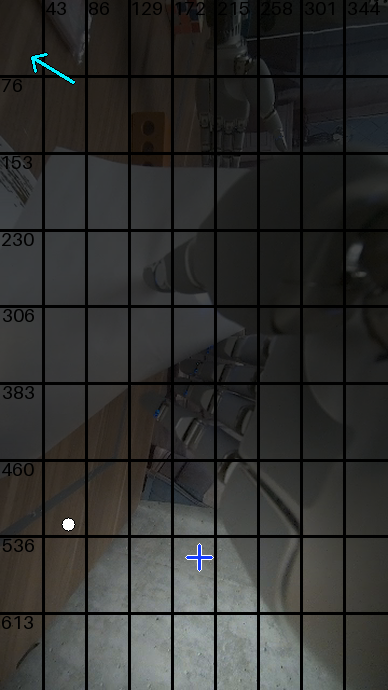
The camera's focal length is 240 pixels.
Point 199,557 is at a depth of 590 mm.
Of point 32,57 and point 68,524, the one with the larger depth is point 68,524.
